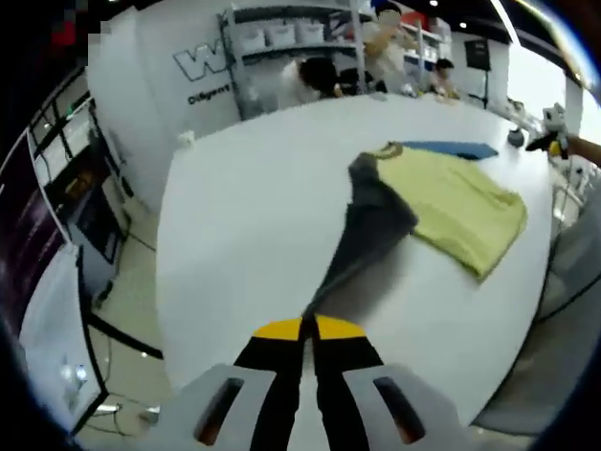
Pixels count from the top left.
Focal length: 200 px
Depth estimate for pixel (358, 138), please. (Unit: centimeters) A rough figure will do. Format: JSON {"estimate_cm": 54}
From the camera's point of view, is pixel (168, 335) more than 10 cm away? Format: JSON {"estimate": true}
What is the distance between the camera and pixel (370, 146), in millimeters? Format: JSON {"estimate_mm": 496}
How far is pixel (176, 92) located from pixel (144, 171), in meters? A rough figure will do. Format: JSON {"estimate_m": 1.03}
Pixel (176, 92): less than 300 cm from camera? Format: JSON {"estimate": true}
